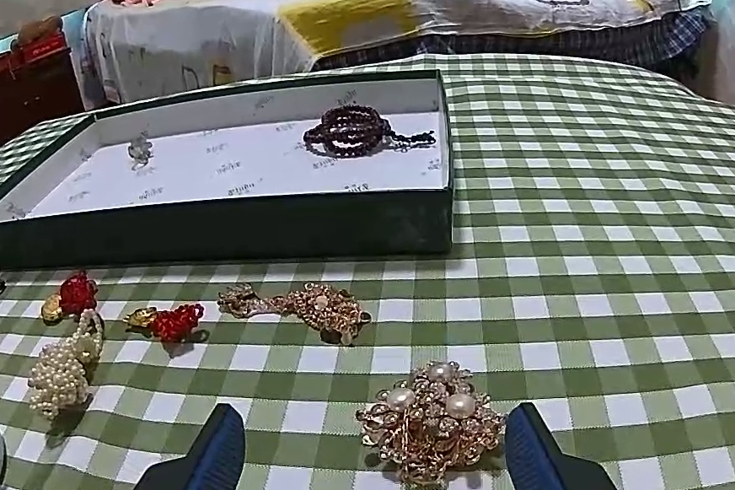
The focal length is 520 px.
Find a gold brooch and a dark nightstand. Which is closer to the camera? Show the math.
Gold brooch: at (429, 423), depth ~ 16.1 cm
Dark nightstand: at (36, 92), depth ~ 177.3 cm
Compare the depths: 16.1 < 177.3
Closer: gold brooch
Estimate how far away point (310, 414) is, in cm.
18.2
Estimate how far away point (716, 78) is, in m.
1.369
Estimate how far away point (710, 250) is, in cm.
23.8
